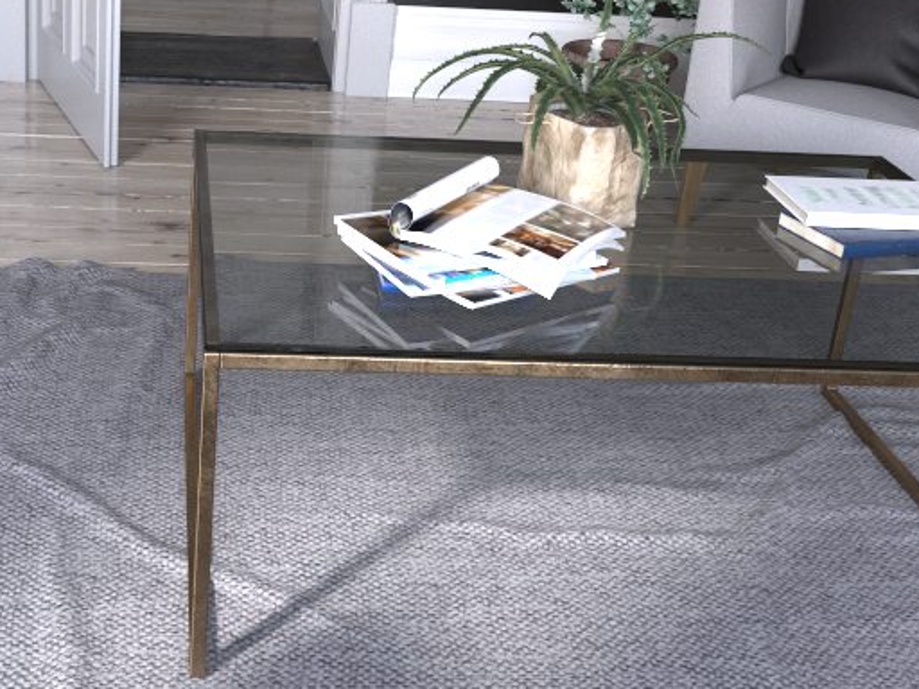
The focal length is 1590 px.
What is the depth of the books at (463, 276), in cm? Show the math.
Opposite edges: (351, 248), (607, 261)
Actual span ≈ 40.5 cm
Apparent span = √((607 − 351)² + (261 − 248)²) = 256 px
Depth = focal length × actual span ÷ apparent span = 1590 × 40.5 ÷ 256 = 251.5 cm
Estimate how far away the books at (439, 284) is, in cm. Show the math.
Opposite edges: (379, 286), (517, 282)
Actual span ≈ 21.8 cm
Apparent span = √((517 − 379)² + (286 − 282)²) = 138 px
Depth = focal length × actual span ÷ apparent span = 1590 × 21.8 ÷ 138 = 251.2 cm
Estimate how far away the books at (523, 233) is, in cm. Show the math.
Opposite edges: (394, 218), (623, 235)
Actual span ≈ 36.3 cm
Apparent span = √((623 − 394)² + (235 − 218)²) = 230 px
Depth = focal length × actual span ÷ apparent span = 1590 × 36.3 ÷ 230 = 250.9 cm
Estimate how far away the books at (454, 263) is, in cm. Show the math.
Opposite edges: (337, 232), (603, 268)
Actual span ≈ 42.3 cm
Apparent span = √((603 − 337)² + (268 − 232)²) = 268 px
Depth = focal length × actual span ÷ apparent span = 1590 × 42.3 ÷ 268 = 251.0 cm
